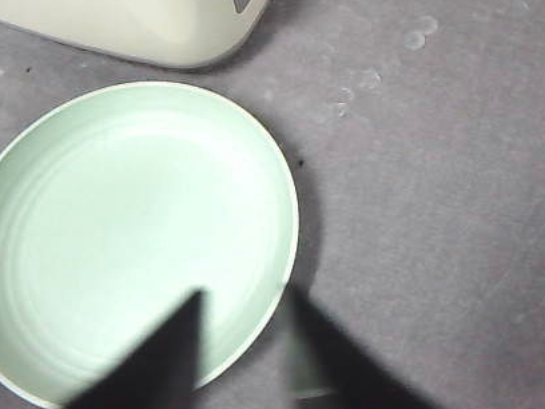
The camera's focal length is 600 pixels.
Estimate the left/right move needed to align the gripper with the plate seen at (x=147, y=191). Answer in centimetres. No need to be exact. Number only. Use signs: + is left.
6
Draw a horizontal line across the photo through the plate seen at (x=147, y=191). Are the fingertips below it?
yes
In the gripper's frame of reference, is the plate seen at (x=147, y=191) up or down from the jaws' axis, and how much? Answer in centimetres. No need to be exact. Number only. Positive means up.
-8
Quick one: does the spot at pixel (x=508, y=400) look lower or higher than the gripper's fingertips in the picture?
lower
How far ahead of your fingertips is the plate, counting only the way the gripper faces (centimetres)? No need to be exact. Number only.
24
